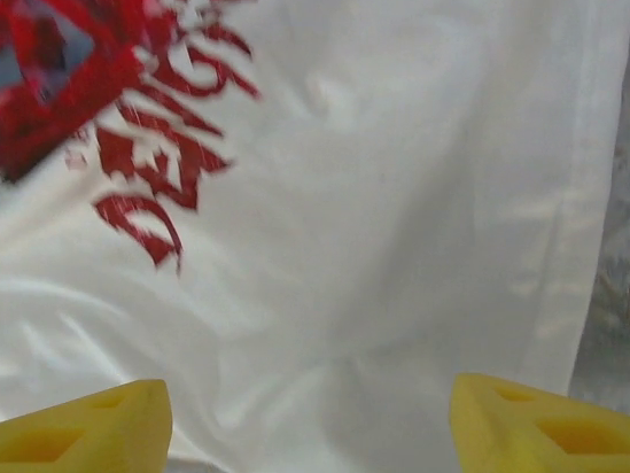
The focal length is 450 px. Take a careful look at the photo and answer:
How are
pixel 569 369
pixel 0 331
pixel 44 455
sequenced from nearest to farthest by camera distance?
pixel 44 455 < pixel 569 369 < pixel 0 331

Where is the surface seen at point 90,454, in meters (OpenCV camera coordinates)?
(-0.032, 0.031, 0.064)

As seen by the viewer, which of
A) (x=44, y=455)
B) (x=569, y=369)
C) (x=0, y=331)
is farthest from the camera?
(x=0, y=331)

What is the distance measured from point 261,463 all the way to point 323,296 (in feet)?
0.233

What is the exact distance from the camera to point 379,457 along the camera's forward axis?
176 millimetres

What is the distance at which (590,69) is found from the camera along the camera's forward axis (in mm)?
205

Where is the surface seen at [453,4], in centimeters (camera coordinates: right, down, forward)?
(6.9, -11.5, 22.0)

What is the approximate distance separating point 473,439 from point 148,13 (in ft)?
0.816

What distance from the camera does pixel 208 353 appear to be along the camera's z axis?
0.628 ft

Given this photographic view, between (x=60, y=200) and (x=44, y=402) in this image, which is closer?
(x=44, y=402)

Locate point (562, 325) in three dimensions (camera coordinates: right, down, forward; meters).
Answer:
(0.099, 0.036, 0.181)

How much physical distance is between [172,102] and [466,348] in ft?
0.574

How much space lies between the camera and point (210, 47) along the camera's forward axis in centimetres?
22.3

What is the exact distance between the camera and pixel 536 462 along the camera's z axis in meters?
0.062

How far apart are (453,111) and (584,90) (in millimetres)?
59

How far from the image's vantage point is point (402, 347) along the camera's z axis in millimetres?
185

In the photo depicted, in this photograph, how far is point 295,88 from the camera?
0.715 ft

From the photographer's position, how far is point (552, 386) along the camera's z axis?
0.176 m

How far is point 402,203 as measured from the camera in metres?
0.199

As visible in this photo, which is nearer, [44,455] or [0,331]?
[44,455]

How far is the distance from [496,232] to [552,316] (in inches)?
1.57

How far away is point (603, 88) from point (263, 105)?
0.156 meters
